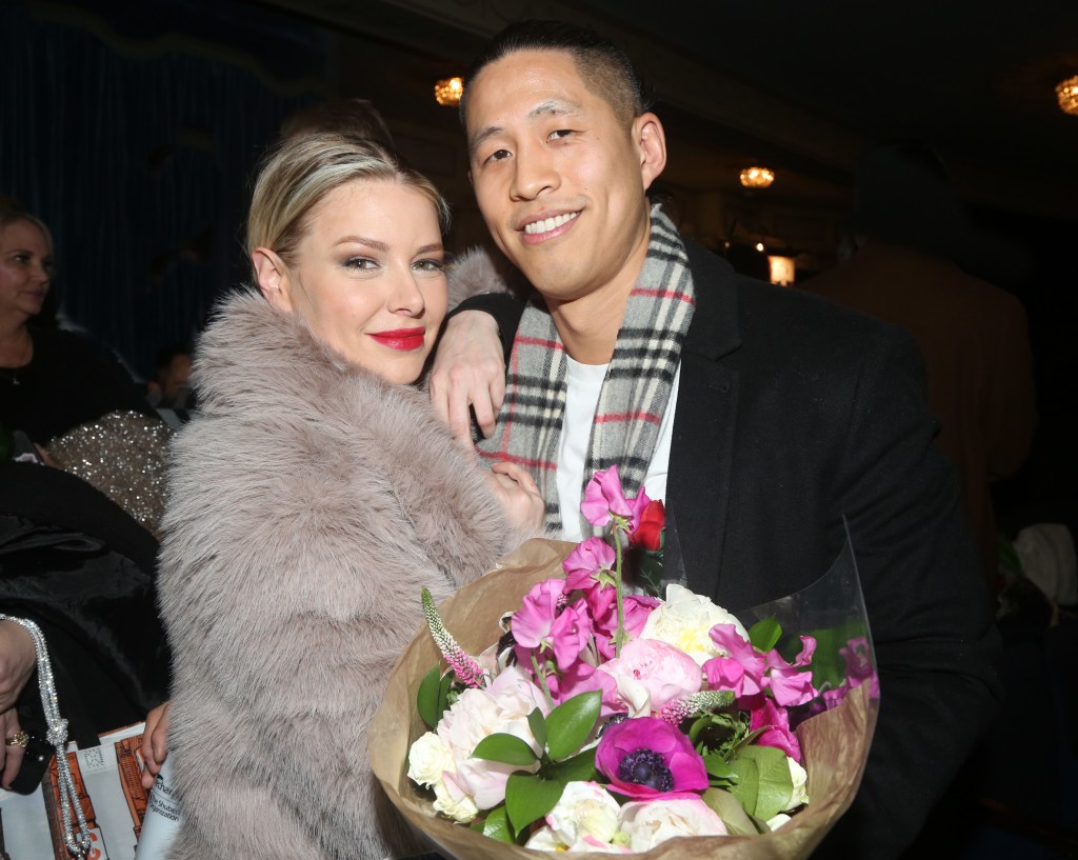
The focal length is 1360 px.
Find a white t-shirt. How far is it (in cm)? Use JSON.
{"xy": [581, 438], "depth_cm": 145.6}
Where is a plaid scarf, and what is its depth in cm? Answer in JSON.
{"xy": [619, 386], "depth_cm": 139.0}
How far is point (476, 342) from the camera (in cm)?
148.9
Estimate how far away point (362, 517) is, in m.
1.204
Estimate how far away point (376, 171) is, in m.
1.421
